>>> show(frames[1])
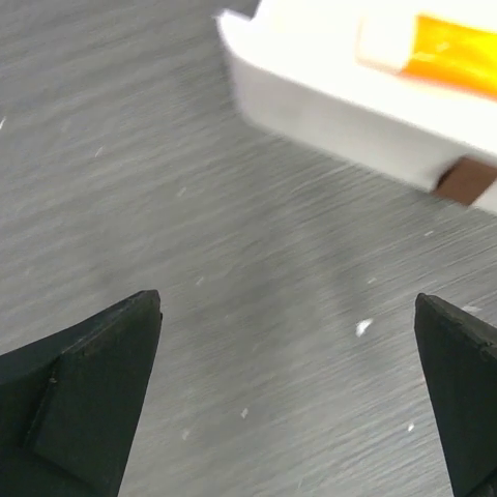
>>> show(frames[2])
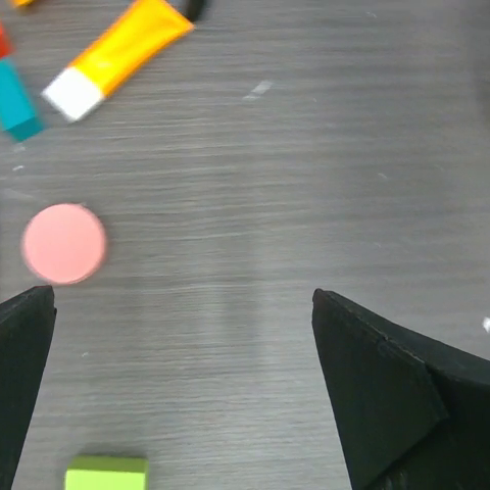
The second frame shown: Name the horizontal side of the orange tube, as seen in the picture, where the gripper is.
right
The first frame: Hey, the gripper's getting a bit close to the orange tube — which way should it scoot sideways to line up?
right
